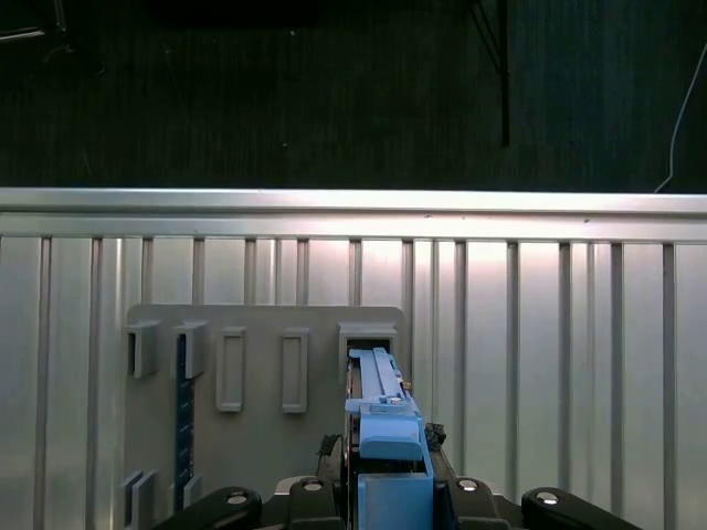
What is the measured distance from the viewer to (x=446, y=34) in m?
1.17

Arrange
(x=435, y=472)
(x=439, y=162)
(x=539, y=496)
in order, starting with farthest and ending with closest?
(x=439, y=162) → (x=435, y=472) → (x=539, y=496)

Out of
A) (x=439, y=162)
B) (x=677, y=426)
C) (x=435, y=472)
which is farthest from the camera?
(x=439, y=162)

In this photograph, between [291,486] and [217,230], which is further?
[217,230]

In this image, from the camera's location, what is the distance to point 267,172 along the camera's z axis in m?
1.16

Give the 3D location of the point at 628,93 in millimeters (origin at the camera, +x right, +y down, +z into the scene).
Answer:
(744, -480, 1171)

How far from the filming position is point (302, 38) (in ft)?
3.82

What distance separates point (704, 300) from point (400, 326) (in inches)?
9.19

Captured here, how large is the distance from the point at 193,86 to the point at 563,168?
1.01m

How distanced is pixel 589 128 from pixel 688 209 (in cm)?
97.6

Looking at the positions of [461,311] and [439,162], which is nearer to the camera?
[461,311]

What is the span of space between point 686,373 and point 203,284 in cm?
37.2

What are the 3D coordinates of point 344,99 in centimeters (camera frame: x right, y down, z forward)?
(-2.6, -45.3, 116.0)

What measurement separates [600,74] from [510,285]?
1.14 metres

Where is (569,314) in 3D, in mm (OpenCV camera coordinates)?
(164, 33, 330)

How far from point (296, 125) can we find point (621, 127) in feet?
2.87

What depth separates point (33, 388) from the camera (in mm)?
329

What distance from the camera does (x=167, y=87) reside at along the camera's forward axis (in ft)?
3.82

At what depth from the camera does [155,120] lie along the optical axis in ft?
3.82

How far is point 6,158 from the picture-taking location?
3.820 feet

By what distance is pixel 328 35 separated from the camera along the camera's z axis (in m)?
1.17

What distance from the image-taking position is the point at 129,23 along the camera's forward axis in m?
1.17

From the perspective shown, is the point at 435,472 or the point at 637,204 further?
the point at 637,204
